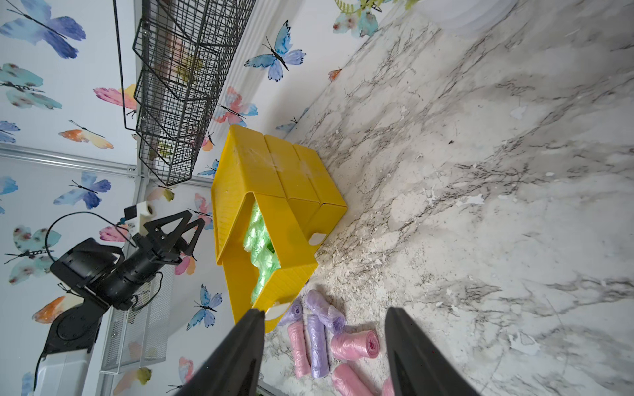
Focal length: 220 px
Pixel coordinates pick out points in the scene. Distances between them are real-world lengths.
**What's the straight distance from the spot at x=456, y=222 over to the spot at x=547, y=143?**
4.9 inches

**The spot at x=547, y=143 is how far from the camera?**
9.6 inches

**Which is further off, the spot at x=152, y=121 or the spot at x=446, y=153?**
the spot at x=152, y=121

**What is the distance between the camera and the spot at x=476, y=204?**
11.4 inches

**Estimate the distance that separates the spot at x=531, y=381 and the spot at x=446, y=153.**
10.3 inches

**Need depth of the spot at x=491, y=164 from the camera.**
11.1 inches

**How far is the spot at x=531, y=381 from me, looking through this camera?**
9.1 inches

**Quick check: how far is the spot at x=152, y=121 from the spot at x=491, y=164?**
29.4 inches

